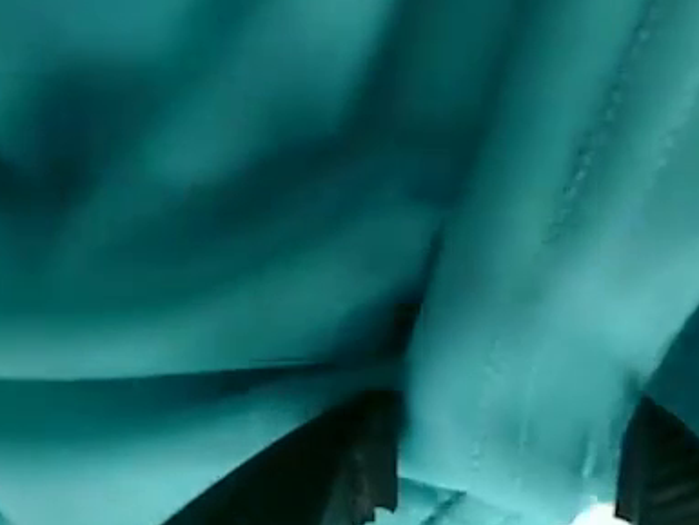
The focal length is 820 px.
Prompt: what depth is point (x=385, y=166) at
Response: Close to 119 mm.

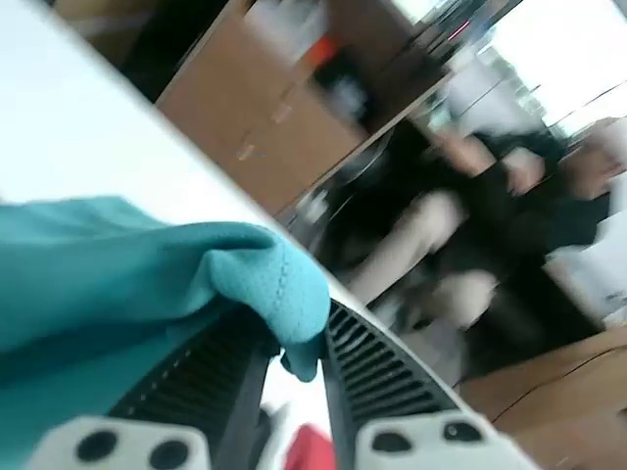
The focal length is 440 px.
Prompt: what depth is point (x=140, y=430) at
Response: Close to 73 mm.

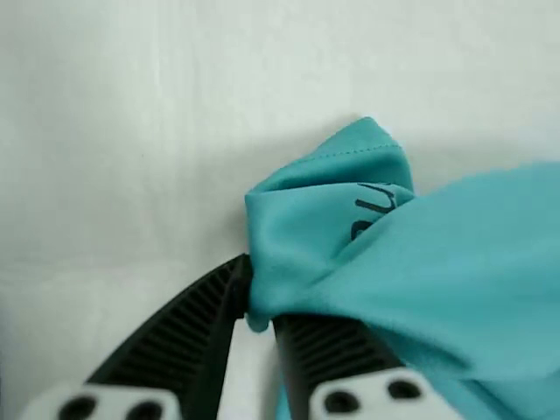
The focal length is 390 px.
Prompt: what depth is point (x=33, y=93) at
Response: Close to 176 mm.

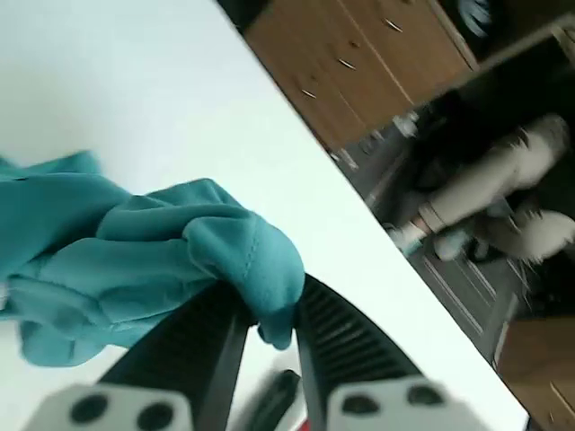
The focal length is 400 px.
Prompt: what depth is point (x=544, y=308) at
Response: Close to 2046 mm.

